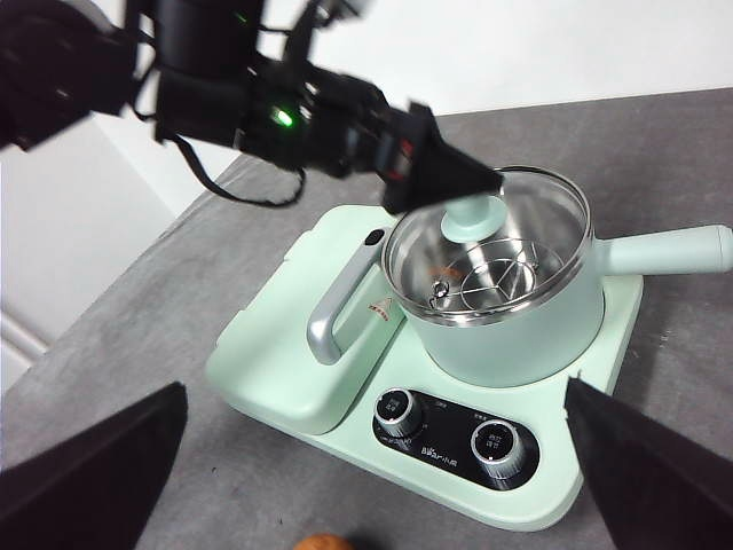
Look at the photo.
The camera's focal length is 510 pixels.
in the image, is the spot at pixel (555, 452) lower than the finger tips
Yes.
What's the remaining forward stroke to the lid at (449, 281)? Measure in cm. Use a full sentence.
In the gripper's forward direction, the gap from the tips to the lid at (449, 281) measures 25.8 cm.
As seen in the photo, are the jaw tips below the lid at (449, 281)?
Yes.
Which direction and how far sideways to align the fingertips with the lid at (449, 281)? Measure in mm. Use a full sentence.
To line the gripper up with the lid at (449, 281), it needs to move 56 mm to the right.
